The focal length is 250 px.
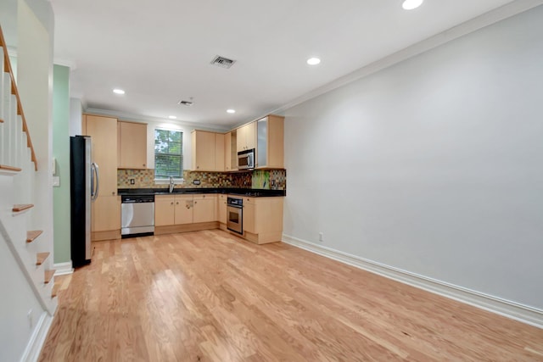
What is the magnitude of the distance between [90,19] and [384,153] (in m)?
3.47

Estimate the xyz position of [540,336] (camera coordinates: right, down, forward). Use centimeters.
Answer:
(202, 117, 186)

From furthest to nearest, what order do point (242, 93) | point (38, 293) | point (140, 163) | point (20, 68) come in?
point (140, 163), point (242, 93), point (20, 68), point (38, 293)

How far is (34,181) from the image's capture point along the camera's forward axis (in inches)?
85.5

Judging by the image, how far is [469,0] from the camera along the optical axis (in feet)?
6.95

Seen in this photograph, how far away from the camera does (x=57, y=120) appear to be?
303 centimetres

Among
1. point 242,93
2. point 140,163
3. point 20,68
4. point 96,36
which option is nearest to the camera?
point 20,68

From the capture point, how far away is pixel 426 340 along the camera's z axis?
5.95 ft

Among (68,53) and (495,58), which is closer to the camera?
(495,58)

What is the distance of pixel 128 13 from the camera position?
7.56 feet

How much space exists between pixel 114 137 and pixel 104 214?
1.50 m

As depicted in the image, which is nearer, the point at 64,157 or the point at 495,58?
the point at 495,58

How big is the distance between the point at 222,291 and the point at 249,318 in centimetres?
61

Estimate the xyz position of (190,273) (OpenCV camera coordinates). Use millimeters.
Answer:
(-1011, 1153, 3100)

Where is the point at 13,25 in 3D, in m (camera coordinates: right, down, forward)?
(-2.71, -1.63, 2.61)

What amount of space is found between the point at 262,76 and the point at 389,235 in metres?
2.78

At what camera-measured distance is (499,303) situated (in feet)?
7.20

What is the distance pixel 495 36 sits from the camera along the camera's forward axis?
2254mm

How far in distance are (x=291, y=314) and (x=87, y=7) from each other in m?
3.27

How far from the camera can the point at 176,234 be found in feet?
17.8

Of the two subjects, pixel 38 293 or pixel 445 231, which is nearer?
pixel 38 293

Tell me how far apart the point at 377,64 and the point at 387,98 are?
0.47 m

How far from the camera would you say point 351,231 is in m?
3.52
